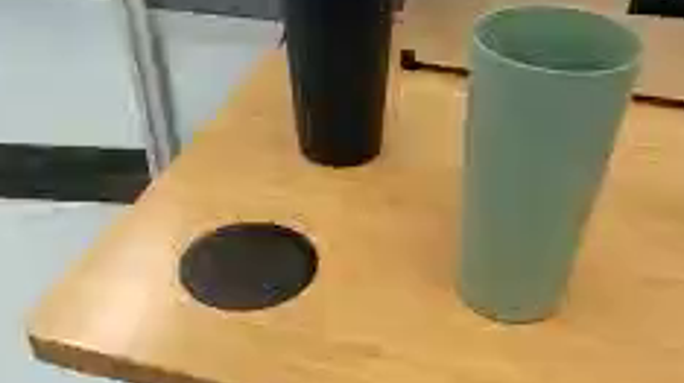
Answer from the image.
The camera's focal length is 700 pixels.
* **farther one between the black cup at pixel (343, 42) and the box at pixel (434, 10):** box
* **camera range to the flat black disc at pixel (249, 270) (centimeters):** 46.7
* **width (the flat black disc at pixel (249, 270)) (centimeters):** 9.2
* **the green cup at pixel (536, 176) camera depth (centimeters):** 35.7
